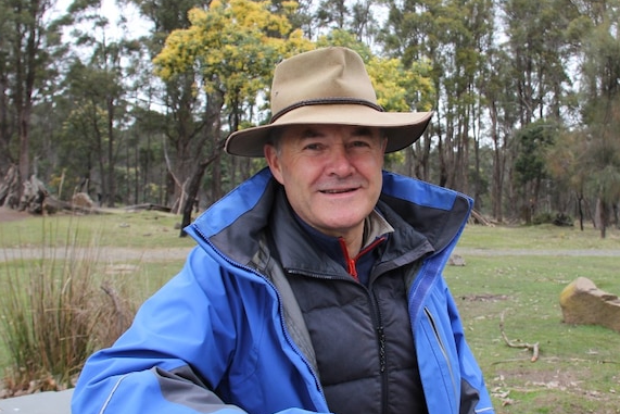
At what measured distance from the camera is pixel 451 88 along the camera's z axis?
35.4 m

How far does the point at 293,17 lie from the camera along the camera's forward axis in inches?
1310

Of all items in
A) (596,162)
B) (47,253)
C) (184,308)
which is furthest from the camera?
(596,162)

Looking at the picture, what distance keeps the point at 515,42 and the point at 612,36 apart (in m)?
13.0

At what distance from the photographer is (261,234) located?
1.72 meters

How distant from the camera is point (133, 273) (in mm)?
5162

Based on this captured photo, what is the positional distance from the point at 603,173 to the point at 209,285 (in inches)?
997

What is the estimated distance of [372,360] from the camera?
166cm

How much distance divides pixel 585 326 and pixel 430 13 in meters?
29.1

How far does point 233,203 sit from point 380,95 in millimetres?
17117

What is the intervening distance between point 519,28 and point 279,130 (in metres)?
38.5

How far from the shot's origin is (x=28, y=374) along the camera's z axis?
4381 millimetres

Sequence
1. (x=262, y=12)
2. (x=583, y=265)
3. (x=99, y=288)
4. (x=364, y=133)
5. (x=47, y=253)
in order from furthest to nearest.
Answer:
(x=262, y=12) > (x=583, y=265) > (x=47, y=253) > (x=99, y=288) > (x=364, y=133)

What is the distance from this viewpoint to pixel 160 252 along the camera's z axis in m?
13.5

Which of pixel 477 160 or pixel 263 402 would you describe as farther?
pixel 477 160

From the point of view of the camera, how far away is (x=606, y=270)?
12.6m

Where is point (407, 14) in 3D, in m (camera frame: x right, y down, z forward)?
(4.65, -9.11, 34.24)

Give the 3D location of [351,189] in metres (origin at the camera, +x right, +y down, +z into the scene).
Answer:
(0.10, -0.04, 1.82)

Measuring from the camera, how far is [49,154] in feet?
166

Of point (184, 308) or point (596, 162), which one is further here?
point (596, 162)

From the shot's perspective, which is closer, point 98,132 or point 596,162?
point 596,162

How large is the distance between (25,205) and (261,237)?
24533 mm

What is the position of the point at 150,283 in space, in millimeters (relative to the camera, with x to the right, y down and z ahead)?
(-1288, 617, 5904)
